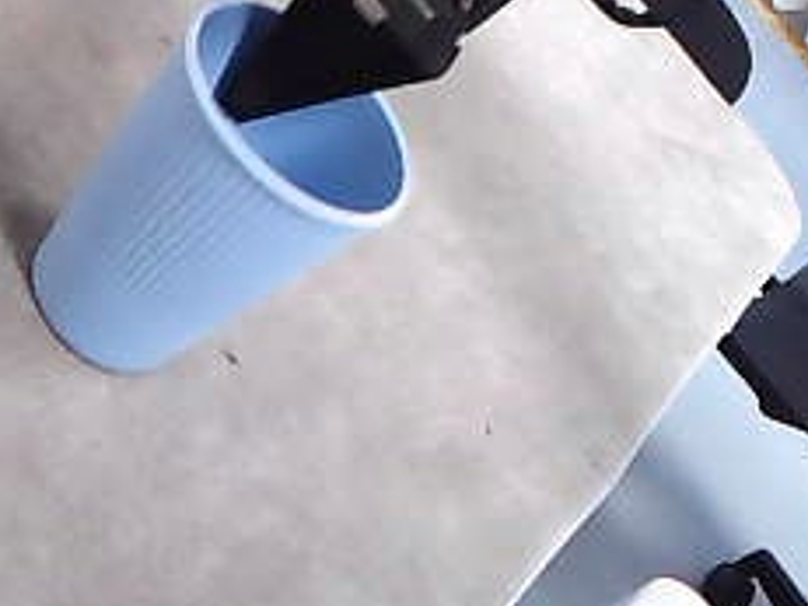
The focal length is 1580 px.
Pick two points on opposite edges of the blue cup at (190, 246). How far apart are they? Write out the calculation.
Actual size ~ 10.1 cm
Edge pixels: (99, 362), (300, 110)
Size in pixels = sqrt((300 - 99)**2 + (362 - 110)**2) = 322 px
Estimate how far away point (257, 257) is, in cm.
45.8
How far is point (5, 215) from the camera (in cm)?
52.1
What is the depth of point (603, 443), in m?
0.662
